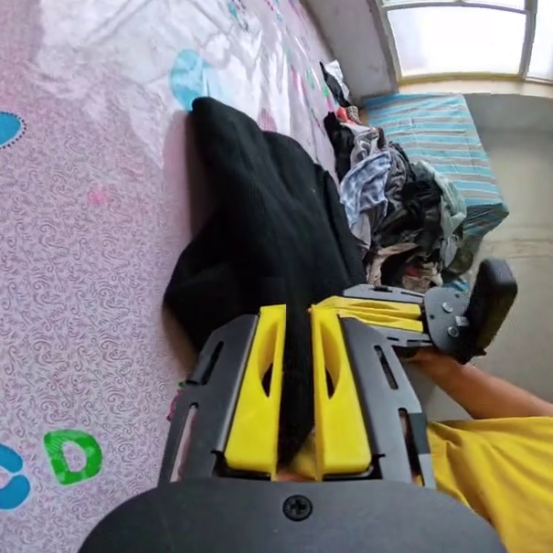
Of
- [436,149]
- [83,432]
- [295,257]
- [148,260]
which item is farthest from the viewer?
[436,149]

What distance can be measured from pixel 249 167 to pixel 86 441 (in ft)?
1.01

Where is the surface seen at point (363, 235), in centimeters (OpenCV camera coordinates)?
(35.6, -17.7, 102.2)

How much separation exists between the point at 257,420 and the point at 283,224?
247 millimetres

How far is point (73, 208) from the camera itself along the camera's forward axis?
0.17m

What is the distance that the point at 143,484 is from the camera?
15.5 centimetres

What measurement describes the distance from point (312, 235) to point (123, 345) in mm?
266

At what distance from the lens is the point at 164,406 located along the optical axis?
0.691 ft

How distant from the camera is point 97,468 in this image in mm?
133

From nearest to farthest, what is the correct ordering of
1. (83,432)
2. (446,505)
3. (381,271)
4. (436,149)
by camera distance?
(446,505), (83,432), (381,271), (436,149)

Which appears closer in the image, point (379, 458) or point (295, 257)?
point (379, 458)

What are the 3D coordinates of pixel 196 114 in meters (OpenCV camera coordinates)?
(-0.105, -0.213, 0.295)

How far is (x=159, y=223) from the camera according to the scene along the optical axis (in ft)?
0.80

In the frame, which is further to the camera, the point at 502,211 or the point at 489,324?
the point at 502,211

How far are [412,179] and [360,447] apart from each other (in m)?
1.39

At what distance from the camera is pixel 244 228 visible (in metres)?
0.26

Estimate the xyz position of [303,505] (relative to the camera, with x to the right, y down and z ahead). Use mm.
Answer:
(5, 51, 42)

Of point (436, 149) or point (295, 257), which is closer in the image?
point (295, 257)

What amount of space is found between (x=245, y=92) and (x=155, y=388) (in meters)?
0.53

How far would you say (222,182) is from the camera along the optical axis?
26.5 cm

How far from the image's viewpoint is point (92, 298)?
17.5 cm

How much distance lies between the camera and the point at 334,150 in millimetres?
1075

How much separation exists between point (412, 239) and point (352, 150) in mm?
545
